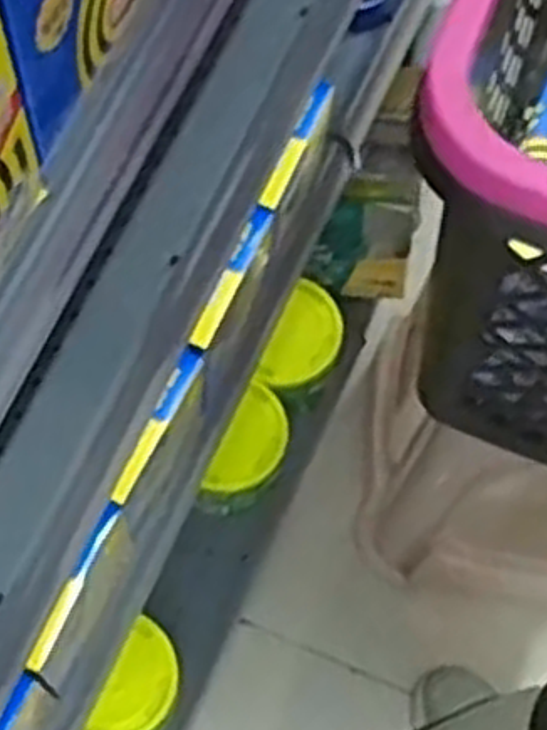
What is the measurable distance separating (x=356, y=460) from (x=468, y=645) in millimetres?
258

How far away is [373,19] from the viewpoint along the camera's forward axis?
1157 mm

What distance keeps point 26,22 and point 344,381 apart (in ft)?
3.40

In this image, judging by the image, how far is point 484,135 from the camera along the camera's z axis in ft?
1.97

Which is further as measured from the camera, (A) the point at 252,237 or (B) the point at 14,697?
(A) the point at 252,237

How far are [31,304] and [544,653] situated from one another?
1038 millimetres

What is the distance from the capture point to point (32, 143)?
1.463 ft

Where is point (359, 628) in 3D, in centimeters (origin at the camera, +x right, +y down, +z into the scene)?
(10.7, 32.8, 142.1)

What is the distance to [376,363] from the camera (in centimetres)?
140.4

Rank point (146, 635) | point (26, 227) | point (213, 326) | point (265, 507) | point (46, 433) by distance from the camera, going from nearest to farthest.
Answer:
point (26, 227), point (46, 433), point (213, 326), point (146, 635), point (265, 507)

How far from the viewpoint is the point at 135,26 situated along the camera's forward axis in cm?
50.2

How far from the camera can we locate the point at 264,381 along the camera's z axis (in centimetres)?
126.8

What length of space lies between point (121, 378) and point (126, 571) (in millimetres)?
205

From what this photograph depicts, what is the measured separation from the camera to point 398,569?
4.636 feet

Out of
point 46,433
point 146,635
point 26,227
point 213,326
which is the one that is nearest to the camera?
point 26,227

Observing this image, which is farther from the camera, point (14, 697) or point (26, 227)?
point (14, 697)

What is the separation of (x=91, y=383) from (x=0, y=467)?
0.304 feet

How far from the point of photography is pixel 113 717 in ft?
3.65

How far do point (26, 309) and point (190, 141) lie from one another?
327 mm

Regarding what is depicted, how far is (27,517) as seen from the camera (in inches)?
28.07

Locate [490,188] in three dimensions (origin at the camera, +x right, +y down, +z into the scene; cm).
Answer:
(11.2, -9.1, 60.8)

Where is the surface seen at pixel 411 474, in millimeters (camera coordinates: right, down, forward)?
(163, 130, 1364)

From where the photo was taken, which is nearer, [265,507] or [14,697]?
[14,697]
